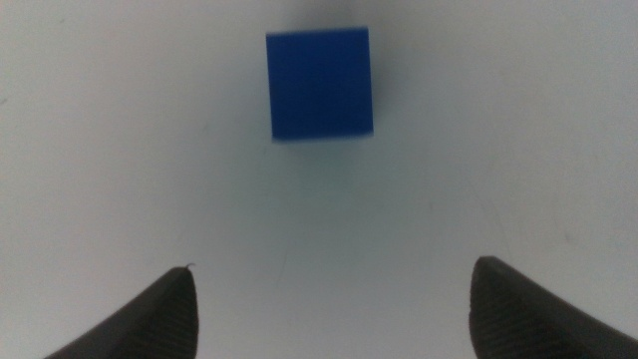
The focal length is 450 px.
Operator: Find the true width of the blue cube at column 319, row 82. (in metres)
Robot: About 0.049 m.
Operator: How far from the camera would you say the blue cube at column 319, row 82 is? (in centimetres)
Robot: About 21.6 cm.
